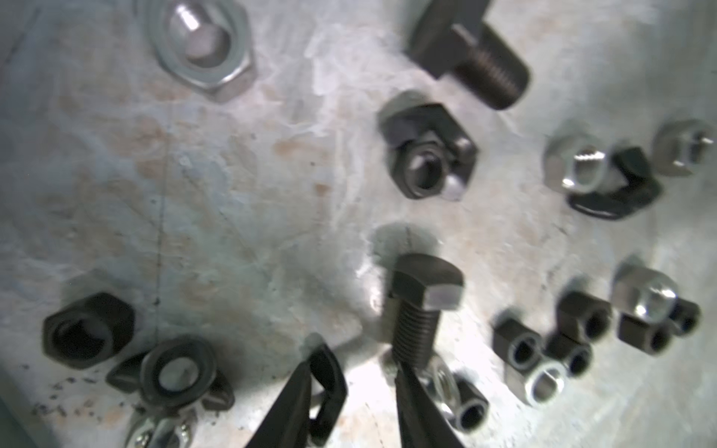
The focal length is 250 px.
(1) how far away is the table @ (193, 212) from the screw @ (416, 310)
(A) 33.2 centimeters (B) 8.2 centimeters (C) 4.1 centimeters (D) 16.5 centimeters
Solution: (B)
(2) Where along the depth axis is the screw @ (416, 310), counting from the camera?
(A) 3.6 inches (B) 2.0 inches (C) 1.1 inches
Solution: (A)
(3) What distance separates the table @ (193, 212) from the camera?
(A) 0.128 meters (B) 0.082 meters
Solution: (B)
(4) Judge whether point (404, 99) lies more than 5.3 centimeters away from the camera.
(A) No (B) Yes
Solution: (B)
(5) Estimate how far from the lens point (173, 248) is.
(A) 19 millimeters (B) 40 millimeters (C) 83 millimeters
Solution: (C)
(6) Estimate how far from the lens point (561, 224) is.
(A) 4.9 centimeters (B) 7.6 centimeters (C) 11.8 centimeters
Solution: (C)
